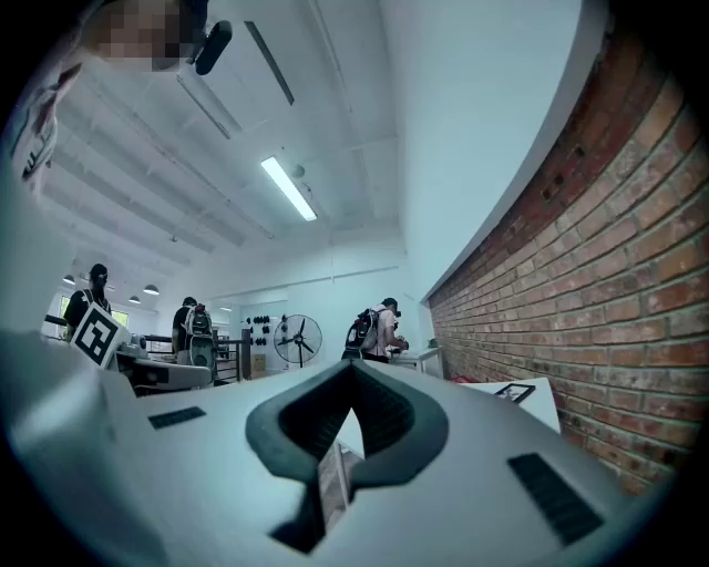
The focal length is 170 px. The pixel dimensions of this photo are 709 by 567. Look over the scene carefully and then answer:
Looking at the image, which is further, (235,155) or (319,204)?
(319,204)

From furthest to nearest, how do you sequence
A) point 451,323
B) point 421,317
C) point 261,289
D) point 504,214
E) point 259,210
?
point 261,289 > point 259,210 > point 421,317 > point 451,323 > point 504,214

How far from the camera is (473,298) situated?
3.393 ft

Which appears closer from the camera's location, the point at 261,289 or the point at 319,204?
the point at 319,204

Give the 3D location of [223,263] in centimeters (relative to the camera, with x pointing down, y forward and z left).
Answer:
(-49.0, 405.3, 375.1)

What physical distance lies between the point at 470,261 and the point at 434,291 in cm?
110.5

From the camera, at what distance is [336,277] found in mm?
3138

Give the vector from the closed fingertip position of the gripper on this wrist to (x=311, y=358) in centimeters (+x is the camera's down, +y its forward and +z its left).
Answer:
(121.5, 241.8, 68.6)

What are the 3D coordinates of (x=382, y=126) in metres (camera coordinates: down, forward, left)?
(-1.700, 1.455, -0.311)

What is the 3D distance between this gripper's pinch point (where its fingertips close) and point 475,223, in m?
0.845

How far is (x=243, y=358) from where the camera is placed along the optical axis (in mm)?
3076

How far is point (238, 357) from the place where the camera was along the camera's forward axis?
2937mm

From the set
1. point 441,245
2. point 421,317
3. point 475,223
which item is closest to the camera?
point 475,223

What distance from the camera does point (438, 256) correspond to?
129.0 centimetres

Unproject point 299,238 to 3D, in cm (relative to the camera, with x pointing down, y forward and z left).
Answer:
(-93.1, 358.6, 123.0)

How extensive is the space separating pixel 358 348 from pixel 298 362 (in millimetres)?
1547

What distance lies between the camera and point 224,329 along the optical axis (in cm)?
410.4

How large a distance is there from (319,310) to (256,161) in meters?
2.642

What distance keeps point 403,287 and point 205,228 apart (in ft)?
15.822

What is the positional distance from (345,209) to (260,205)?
160.9 cm

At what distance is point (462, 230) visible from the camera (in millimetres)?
796

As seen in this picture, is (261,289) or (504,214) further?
(261,289)

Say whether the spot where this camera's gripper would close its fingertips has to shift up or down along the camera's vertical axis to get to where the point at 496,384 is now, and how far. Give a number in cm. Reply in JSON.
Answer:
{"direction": "down", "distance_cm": 37.7}

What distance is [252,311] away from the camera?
3.786 metres

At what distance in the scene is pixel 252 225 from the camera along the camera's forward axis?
10.403ft

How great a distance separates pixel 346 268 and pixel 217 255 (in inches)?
164.43

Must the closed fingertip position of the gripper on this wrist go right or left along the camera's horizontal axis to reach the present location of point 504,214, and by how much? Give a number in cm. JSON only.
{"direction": "right", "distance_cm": 63.6}
